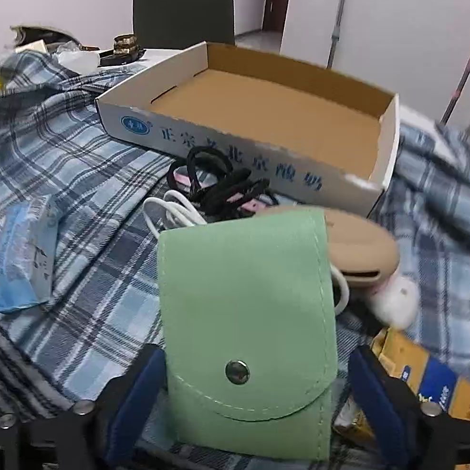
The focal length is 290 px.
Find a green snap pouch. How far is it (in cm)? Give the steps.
Pixel: (245, 289)
Endpoints: (165, 348), (335, 332)
Size in pixels = √((335 - 165)² + (348 - 332)²) = 171 px
Actual size ≈ 6.4 cm
Depth = focal length × actual size / size in pixels = 290 × 6.4 / 171 = 10.9 cm
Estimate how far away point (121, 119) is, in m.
0.202
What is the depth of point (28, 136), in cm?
21.9
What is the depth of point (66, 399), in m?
0.113
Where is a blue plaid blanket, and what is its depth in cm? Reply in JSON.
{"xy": [47, 130], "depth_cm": 23.5}
